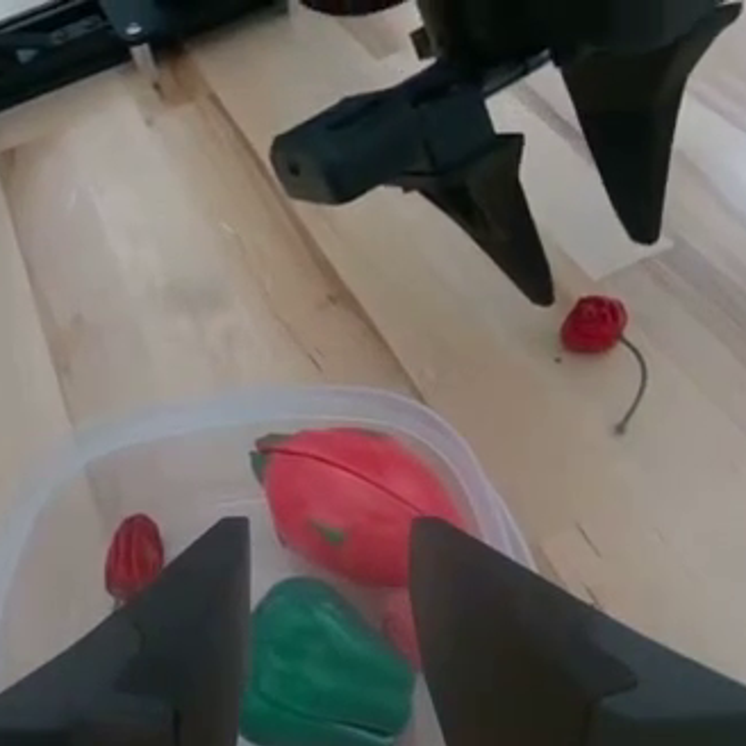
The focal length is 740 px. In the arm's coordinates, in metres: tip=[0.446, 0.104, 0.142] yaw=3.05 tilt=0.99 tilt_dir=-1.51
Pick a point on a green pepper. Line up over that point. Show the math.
Green pepper: pixel (333, 681)
Where the gripper would land: (403, 716)
Error right in the image ≈ -0.017 m
Error up in the image ≈ 0.007 m
Image right, in the arm's axes = (cos(yaw), sin(yaw)) = (cos(3.05), sin(3.05)) = (-0.996, 0.091)
Image up, in the arm's axes = (-sin(yaw), cos(yaw)) = (-0.091, -0.996)
Move = error right · image right + error up · image up = -0.017 · (-0.996, 0.091) + 0.007 · (-0.091, -0.996) = (0.016, -0.009) m
New position = tip + move = (0.446, 0.104) + (0.016, -0.009) = (0.462, 0.095) m
Distance to move = √(0.016² + (-0.009)²) = 0.018 m
Lined up before the move (within 0.02 m)? 0.018 < 0.02, so yes
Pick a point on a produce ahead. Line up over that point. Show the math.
Produce ahead: pixel (349, 485)
Where the gripper would land: (403, 716)
Error right in the image ≈ -0.009 m
Error up in the image ≈ 0.062 m
Image right, in the arm's axes = (cos(yaw), sin(yaw)) = (cos(3.05), sin(3.05)) = (-0.996, 0.091)
Image up, in the arm's axes = (-sin(yaw), cos(yaw)) = (-0.091, -0.996)
Move = error right · image right + error up · image up = -0.009 · (-0.996, 0.091) + 0.062 · (-0.091, -0.996) = (0.003, -0.063) m
New position = tip + move = (0.446, 0.104) + (0.003, -0.063) = (0.449, 0.041) m
Distance to move = √(0.003² + (-0.063)²) = 0.063 m
Lined up before the move (within 0.02 m)? 0.063 ≥ 0.02, so no
